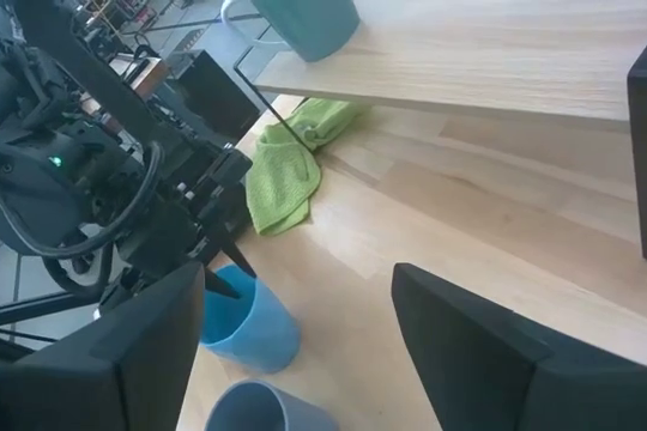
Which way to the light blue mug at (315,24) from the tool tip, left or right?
Right.

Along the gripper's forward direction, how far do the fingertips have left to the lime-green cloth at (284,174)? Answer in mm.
435 mm.

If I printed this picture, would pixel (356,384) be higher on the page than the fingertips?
No.

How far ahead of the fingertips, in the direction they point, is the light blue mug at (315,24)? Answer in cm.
34.8 cm.

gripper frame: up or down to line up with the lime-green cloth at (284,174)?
Down.

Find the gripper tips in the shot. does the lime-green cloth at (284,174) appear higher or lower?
Higher.

